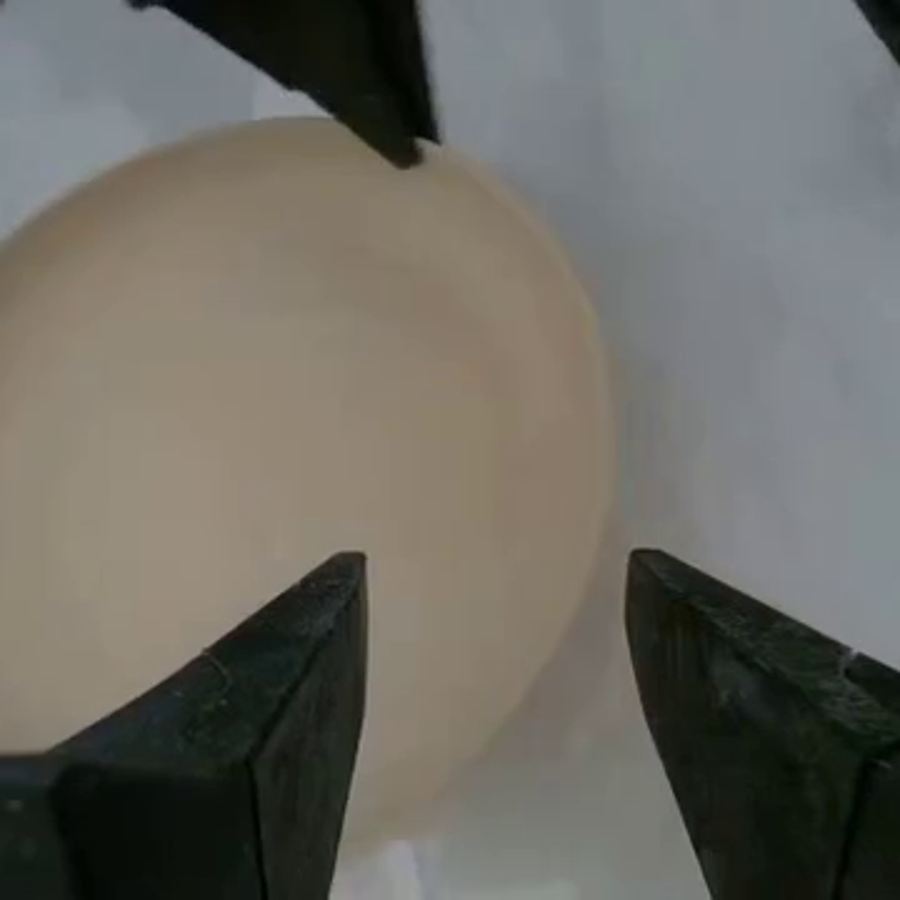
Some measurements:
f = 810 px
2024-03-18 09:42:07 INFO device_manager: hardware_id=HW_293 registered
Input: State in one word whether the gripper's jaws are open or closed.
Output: Open
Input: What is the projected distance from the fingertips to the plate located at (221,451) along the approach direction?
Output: around 14.5 cm
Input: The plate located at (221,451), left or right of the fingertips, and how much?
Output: left: 7.6 cm
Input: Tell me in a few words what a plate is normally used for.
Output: Serving or holding food.
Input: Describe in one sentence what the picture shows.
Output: A round beige plate lies on a light grey surface, with dark gripper fingers at the bottom and another dark object reaching in from the top.
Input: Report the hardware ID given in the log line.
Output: The hardware ID is HW_293.
